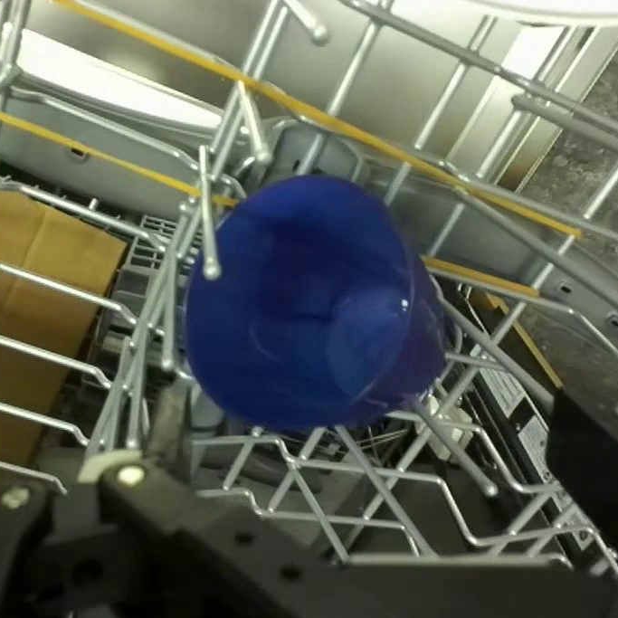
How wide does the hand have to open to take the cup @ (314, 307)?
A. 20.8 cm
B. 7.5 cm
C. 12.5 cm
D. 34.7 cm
B.

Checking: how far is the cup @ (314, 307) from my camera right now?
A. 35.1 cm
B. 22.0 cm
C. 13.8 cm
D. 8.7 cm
B.

